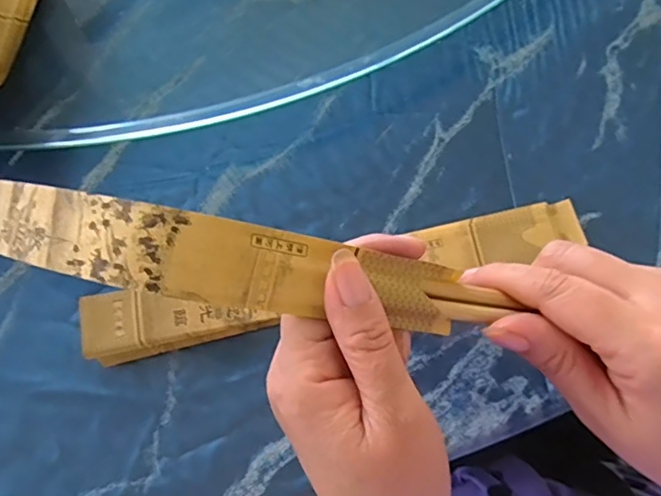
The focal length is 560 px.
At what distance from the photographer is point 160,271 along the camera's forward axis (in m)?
0.187

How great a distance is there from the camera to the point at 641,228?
1.090 ft

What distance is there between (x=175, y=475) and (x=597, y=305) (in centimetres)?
21.9

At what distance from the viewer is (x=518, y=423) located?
299mm

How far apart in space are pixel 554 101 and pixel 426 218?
0.116m

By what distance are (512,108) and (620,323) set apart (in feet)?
0.650

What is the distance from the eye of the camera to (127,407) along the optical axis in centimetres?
29.5

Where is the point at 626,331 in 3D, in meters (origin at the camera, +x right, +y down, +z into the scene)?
(0.101, 0.029, 0.195)

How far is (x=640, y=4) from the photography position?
15.12 inches

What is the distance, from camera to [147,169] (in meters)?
0.339

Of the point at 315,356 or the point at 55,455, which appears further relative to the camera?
the point at 55,455

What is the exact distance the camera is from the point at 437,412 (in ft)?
0.986

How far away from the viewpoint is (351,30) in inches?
14.90

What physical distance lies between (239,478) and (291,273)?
14.9 cm

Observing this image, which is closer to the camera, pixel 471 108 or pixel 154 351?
pixel 154 351

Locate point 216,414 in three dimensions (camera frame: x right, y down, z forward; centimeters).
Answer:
(-6.1, 9.0, 29.6)

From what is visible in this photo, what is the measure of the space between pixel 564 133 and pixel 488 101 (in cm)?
5.1

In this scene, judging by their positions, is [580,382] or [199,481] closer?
[580,382]

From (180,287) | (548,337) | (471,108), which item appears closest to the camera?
(180,287)

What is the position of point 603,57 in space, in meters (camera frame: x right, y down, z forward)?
(0.176, -0.123, 0.371)

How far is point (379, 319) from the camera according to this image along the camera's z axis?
0.193m

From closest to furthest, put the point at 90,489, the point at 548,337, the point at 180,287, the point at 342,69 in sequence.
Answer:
the point at 180,287 → the point at 548,337 → the point at 90,489 → the point at 342,69

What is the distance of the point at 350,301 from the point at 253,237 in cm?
4.0
